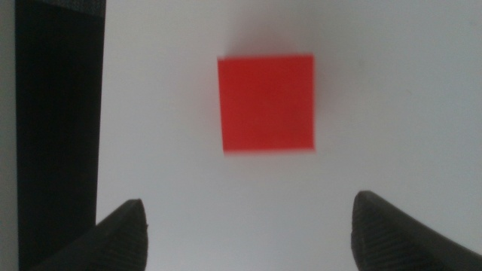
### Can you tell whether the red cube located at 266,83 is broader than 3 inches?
No.

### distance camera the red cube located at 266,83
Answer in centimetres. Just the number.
16.9

